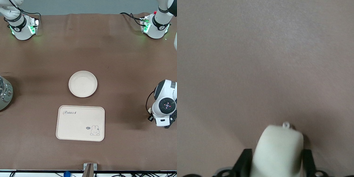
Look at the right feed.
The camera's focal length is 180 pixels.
For the fingers to line up with the bun at (277, 168), the hand should shift 0.3 centimetres right.
